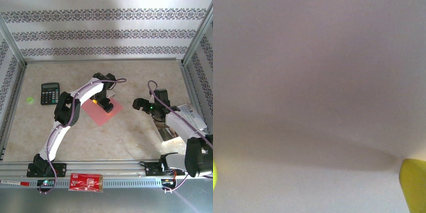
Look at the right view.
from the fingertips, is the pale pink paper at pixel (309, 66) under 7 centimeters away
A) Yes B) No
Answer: A)
